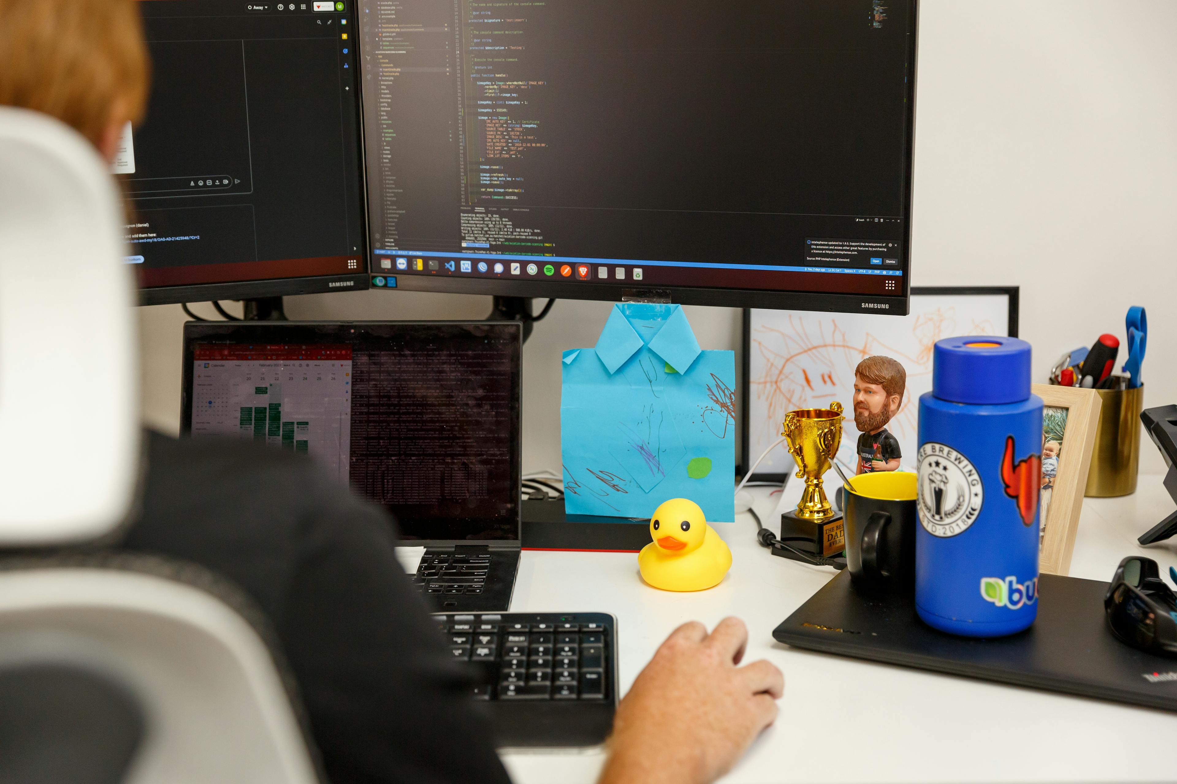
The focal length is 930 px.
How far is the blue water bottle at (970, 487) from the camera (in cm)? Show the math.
Edge pixels: (982, 335), (976, 636)
Real size parallel to the image plane ≈ 23.1 cm
Size in the image = √((982 − 976)² + (636 − 335)²) = 301 px
Distance from the camera = focal length × real size / size in the image = 930 × 23.1 / 301 = 71.4 cm
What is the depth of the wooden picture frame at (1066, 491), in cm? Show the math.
Edge pixels: (1066, 386), (1066, 575)
Real size parallel to the image plane ≈ 18.6 cm
Size in the image = 575 − 386 = 189 px
Distance from the camera = focal length × real size / size in the image = 930 × 18.6 / 189 = 91.5 cm
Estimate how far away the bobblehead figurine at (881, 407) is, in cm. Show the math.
Edge pixels: (881, 356), (873, 471)
Real size parallel to the image plane ≈ 12.9 cm
Size in the image = √((881 − 873)² + (471 − 356)²) = 115 px
Distance from the camera = focal length × real size / size in the image = 930 × 12.9 / 115 = 104.3 cm
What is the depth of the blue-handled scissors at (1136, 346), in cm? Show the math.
Edge pixels: (1137, 306), (1132, 387)
Real size parallel to the image plane ≈ 9.4 cm
Size in the image = √((1137 − 1132)² + (387 − 306)²) = 81 px
Distance from the camera = focal length × real size / size in the image = 930 × 9.4 / 81 = 107.9 cm
